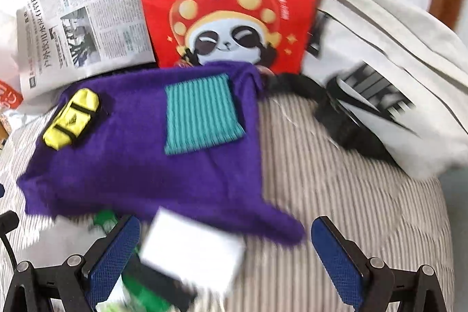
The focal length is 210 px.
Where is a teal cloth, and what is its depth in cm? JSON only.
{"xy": [200, 116], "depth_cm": 25.1}
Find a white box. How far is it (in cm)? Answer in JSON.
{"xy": [194, 256], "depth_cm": 15.8}
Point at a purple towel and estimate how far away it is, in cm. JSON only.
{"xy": [139, 161], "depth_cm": 24.7}
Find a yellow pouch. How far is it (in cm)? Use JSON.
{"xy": [71, 121], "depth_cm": 26.6}
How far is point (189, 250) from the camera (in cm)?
16.0
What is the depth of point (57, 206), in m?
0.193
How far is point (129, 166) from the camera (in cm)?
24.4
